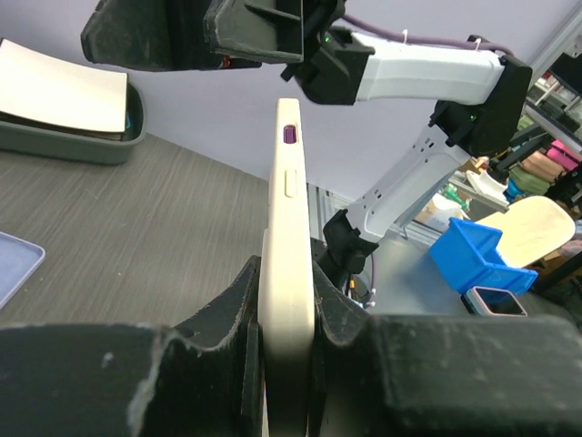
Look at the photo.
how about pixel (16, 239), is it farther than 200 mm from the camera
Yes.
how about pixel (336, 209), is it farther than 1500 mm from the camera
No.
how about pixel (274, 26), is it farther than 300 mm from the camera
No.
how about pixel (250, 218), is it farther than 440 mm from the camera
Yes.
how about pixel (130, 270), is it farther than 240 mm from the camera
Yes.
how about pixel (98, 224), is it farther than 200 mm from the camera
Yes.
